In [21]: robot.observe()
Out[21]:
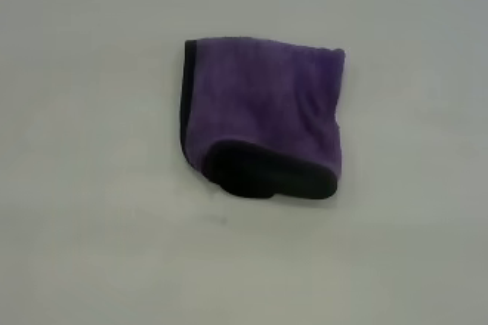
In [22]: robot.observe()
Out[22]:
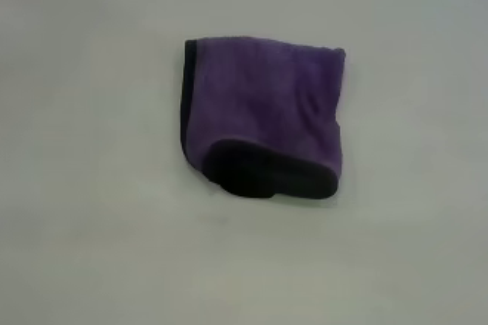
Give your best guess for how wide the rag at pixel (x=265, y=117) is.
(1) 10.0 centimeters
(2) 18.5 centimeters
(1) 10.0 centimeters
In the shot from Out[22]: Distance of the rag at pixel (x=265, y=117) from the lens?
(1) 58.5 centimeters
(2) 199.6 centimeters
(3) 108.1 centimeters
(1) 58.5 centimeters
